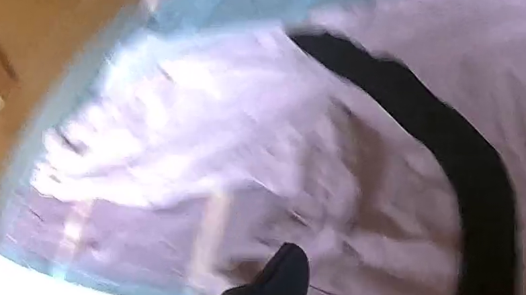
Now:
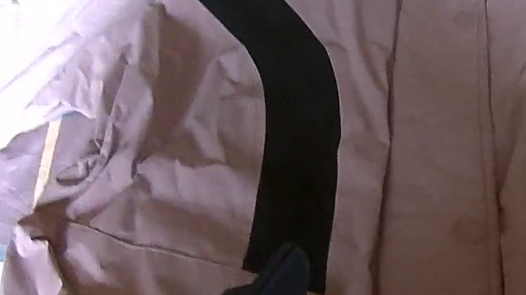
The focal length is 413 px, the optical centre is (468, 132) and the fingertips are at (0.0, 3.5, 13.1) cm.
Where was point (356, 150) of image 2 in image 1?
out of view
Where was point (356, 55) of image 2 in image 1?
[524, 158]
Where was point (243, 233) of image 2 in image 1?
[450, 294]
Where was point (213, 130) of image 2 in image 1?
[411, 213]
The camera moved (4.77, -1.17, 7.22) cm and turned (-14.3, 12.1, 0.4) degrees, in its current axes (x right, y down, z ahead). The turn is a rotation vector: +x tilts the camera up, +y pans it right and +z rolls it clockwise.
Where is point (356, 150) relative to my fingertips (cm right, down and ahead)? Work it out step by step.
Same point in image 1: out of view, so can't triangulate
Depth by eye: about 22.5 cm
Right of the camera: about -6.3 cm
Down from the camera: about 1.0 cm
From the fingertips = (right, down, depth) - fingertips = (-6.3, 1.0, 22.5) - (0.0, 3.5, 13.1) = (-6.3, -2.5, 9.4) cm
Between the fingers? no
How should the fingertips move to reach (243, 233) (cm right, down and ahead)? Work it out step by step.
Same point in image 1: (450, 294)
Lens distortion: too large to triangulate
Depth by eye: about 18.3 cm
Right of the camera: about -11.4 cm
Down from the camera: about 5.1 cm
From the fingertips = (right, down, depth) - fingertips = (-11.4, 5.1, 18.3) - (0.0, 3.5, 13.1) = (-11.4, 1.6, 5.2) cm
Between the fingers? no
